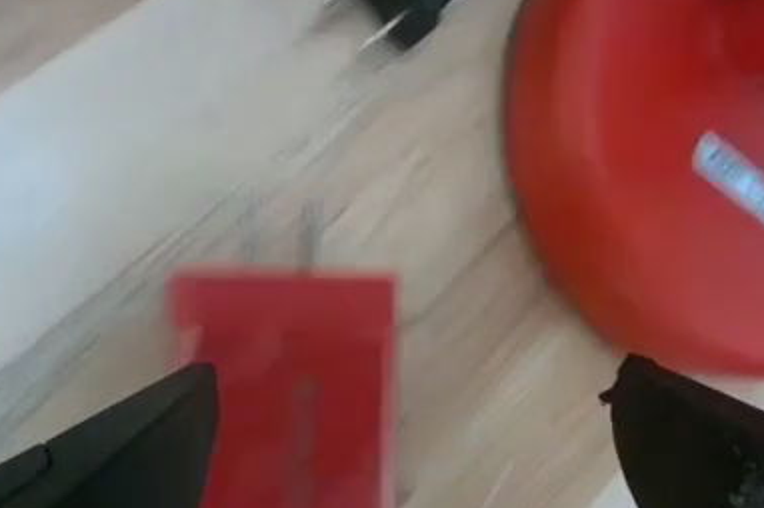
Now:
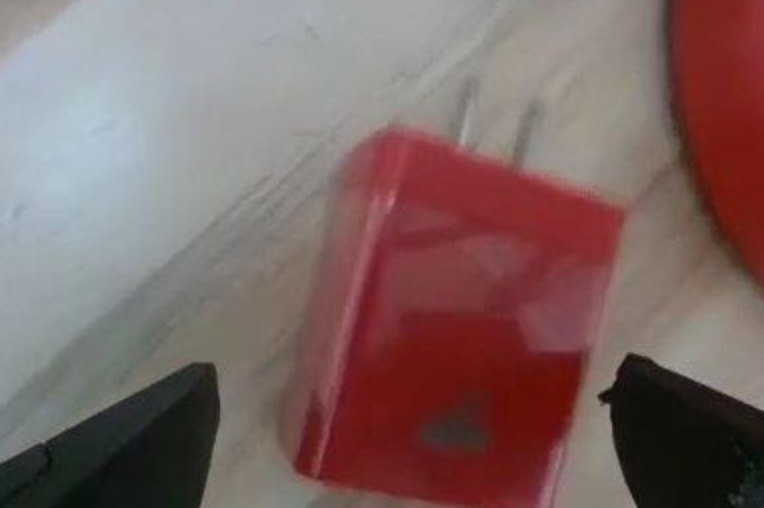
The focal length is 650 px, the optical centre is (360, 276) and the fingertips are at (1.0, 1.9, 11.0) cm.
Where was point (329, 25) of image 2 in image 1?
[223, 112]
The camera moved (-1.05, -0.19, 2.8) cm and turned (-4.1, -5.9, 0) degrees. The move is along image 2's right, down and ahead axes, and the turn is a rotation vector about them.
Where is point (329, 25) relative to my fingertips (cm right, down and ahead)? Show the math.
Same point in image 1: (223, 112)
Lens distortion: small
With the camera's turn undone = (223, 112) rotated by (4.1, 5.9, 0) degrees = (290, 65)
Disparity in y = 65 − 25 = 40 px
Pixels from centre = 65 − 276 = -211 px
Depth = (focal length × move down − pixels from centre × move ahead) / disparity = (650 × (-0.19) − (-211) × 2.8) / 40 = (-123.5 − (-590.8)) / 40 = 467.3 / 40 = 11.7 cm
Right of the camera = (x − centre x) × depth / focal length = (329 − 360) × 11.7 / 650 = -0.6 cm
Down from the camera = (y − centre y) × depth / focal length = (25 − 276) × 11.7 / 650 = -4.5 cm
From the fingertips = (right, down, depth) − fingertips = (-0.6, -4.5, 11.7) − (1.0, 1.9, 11.0) = (-1.6, -6.4, 0.7) cm
Between the fingers? no
